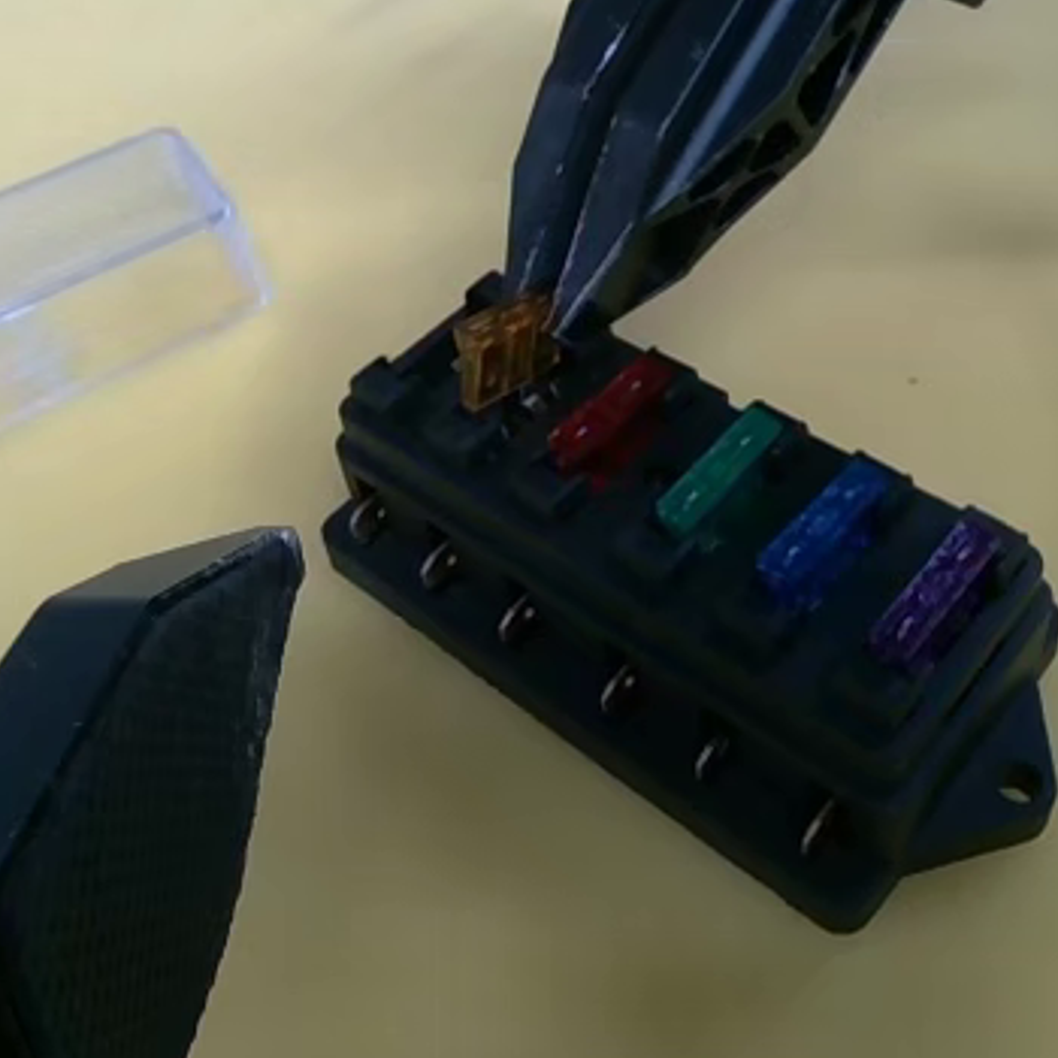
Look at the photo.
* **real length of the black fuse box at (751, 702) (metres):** 0.11
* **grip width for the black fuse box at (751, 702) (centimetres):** 5
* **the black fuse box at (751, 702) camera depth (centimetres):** 14
